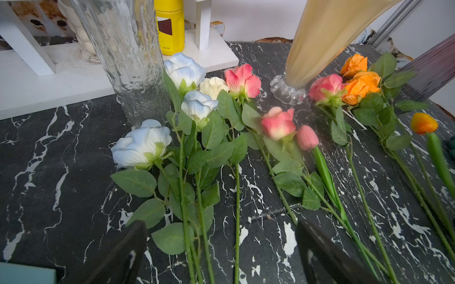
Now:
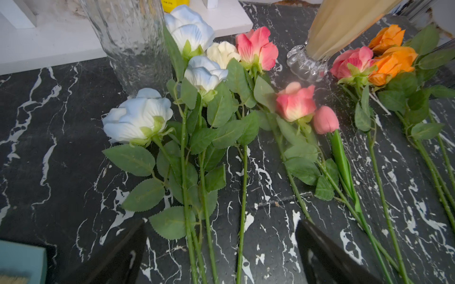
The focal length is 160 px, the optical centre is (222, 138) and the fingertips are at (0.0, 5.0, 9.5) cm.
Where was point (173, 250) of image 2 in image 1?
[174, 266]
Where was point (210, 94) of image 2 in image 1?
[204, 121]
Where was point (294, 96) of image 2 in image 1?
[276, 119]
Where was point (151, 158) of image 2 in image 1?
[153, 180]
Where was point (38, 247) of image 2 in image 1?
[49, 268]
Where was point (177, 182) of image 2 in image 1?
[176, 200]
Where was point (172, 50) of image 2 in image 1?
[171, 88]
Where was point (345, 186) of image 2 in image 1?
[330, 196]
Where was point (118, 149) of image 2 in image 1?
[123, 173]
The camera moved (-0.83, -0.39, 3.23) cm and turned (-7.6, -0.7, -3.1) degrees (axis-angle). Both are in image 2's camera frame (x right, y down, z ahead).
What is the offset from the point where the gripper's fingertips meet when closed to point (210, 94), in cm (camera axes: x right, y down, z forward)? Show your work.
In image 1: (204, 121)
Lens distortion: small
Without the rotation = (204, 121) rotated by (7.6, 0.7, 3.1) degrees = (207, 98)
Parallax in y = 98 − 94 = 4 px, too small to triangulate
Depth by eye ≈ 22.0 cm
Right of the camera ≈ -1.6 cm
Down from the camera ≈ -5.7 cm
Offset = (right, down, depth) − fingertips = (-1.6, -5.7, 22.0) − (0.0, 5.0, 9.5) = (-1.6, -10.7, 12.5) cm
Would the fingertips close on that exact spot? no
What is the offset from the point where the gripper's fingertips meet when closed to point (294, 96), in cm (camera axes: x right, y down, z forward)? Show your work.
In image 1: (276, 119)
Lens distortion: small
Without the rotation = (276, 119) rotated by (7.6, 0.7, 3.1) degrees = (281, 100)
Parallax in x = 281 − 294 = -13 px
Pixels from centre = 281 − 222 = 59 px
Depth = (focal length × move right − pixels from centre × move ahead) ÷ parallax = (160 × (-0.83) − 59 × 3.23) ÷ (-13) = (-132.8 − 190.57) ÷ (-13) = -323.37 ÷ (-13) = 24.9 cm
Right of the camera ≈ 11.2 cm
Down from the camera ≈ -6.1 cm
Offset = (right, down, depth) − fingertips = (11.2, -6.1, 24.9) − (0.0, 5.0, 9.5) = (11.2, -11.1, 15.4) cm
Would the fingertips close on that exact spot? no
